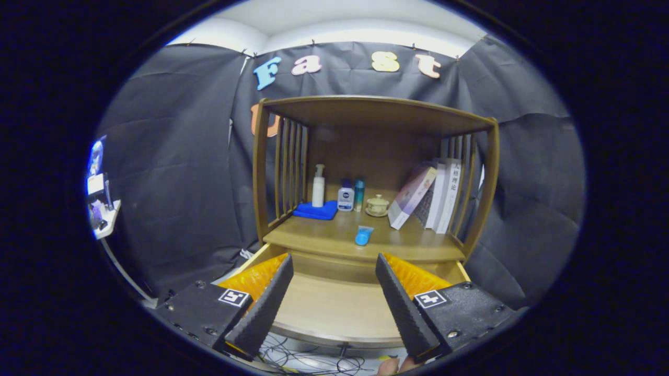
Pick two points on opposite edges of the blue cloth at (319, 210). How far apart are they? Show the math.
Actual size ≈ 14.6 cm
Edge pixels: (295, 210), (336, 210)
Size in the image = 336 - 295 = 41 px
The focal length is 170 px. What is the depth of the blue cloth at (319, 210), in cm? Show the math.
Distance from the camera = focal length × actual size / size in the image = 170 × 14.6 / 41 = 60.5 cm
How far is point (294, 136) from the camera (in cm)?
51.5
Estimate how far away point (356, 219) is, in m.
0.567
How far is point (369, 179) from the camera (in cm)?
64.8
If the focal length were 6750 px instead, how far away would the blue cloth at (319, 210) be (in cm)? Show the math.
Distance from the camera = focal length × actual size / size in the image = 6750 × 14.6 / 41 = 2403.7 cm
